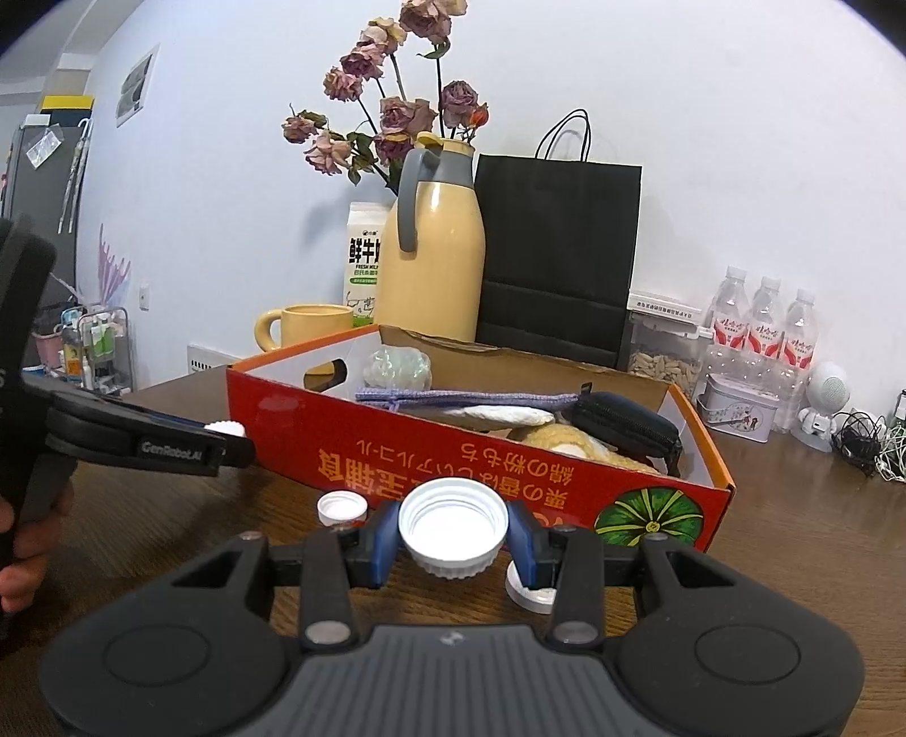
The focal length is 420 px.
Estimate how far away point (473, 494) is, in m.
0.147
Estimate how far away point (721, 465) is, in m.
0.201
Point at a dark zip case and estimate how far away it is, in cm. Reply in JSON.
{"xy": [629, 422], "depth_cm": 24.1}
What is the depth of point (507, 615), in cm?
18.5
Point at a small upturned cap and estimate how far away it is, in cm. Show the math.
Position in the image: (341, 506)
Edge pixels: (317, 511), (367, 502)
Size in the image = √((367 - 317)² + (511 - 502)²) = 51 px
Physical size ≈ 3.0 cm
Distance from the camera = focal length × physical size / size in the image = 420 × 3.0 / 51 = 24.7 cm
